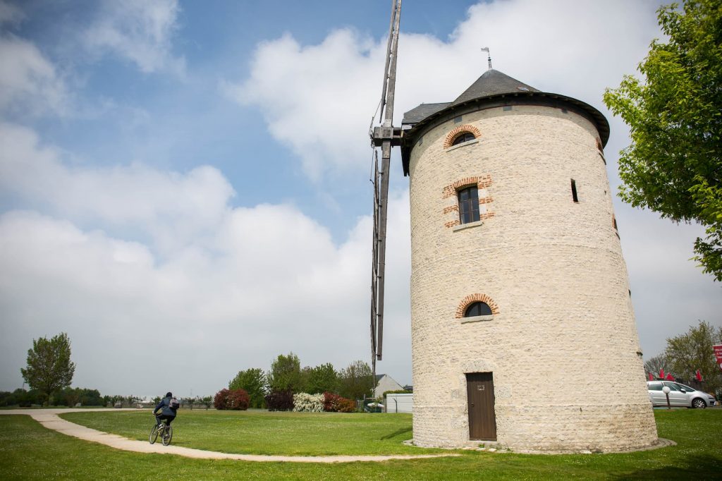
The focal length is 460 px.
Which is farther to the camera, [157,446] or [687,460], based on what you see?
[157,446]

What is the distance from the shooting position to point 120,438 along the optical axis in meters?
16.2

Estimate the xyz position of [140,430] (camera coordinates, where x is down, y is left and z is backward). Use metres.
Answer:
(8.18, 9.48, -19.67)

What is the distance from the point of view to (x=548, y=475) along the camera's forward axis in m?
9.18

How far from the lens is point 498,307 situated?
1372 centimetres

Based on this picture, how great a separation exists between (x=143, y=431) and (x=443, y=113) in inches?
690

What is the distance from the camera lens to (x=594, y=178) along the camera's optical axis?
15.4 metres

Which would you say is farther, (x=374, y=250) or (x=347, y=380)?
(x=347, y=380)

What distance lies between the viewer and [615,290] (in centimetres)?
1436

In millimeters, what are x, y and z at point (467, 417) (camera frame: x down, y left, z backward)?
(5294, -3189, -13648)

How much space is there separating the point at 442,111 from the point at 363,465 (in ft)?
38.2

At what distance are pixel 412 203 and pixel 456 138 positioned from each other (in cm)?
295

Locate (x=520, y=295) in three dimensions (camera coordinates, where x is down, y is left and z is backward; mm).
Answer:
(1628, -4757, -13617)

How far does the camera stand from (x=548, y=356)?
13023 millimetres

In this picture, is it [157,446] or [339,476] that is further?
[157,446]

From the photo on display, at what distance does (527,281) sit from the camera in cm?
1371

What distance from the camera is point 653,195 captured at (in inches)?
463

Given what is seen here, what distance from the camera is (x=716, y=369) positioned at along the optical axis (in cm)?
4003

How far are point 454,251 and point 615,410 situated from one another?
641 cm

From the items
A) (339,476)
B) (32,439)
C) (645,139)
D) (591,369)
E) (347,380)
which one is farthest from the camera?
(347,380)

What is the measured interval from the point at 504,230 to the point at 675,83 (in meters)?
5.80

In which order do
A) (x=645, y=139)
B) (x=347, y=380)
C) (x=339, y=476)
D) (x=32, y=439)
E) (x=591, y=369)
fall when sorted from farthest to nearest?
(x=347, y=380) → (x=32, y=439) → (x=591, y=369) → (x=645, y=139) → (x=339, y=476)

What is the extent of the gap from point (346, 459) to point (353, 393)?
4408 cm
